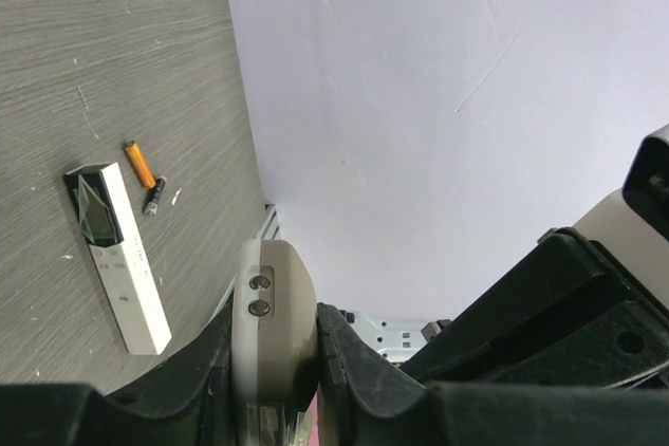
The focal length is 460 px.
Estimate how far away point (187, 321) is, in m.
0.474
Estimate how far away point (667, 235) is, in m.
0.164
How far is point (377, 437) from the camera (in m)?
0.048
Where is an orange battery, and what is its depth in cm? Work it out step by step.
Pixel: (133, 152)
Edge pixels: (128, 142), (151, 188)
Span in pixels = √((151 - 128)² + (188 - 142)²) = 51 px
Physical span ≈ 4.4 cm
Distance from the camera = focal length · physical span / span in pixels = 460 · 4.4 / 51 = 39.7 cm
